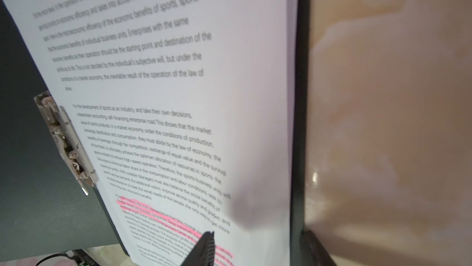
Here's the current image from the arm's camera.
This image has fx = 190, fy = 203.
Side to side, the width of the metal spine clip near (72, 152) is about 0.8 inches.
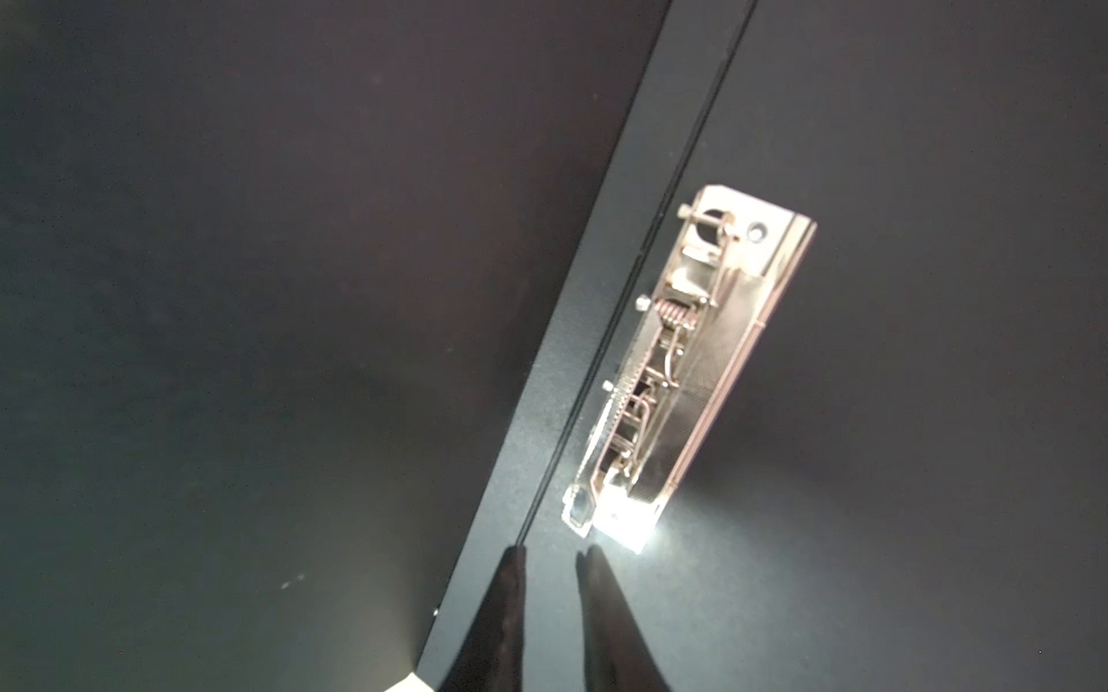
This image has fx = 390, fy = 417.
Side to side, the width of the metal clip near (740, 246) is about 1.1 inches.
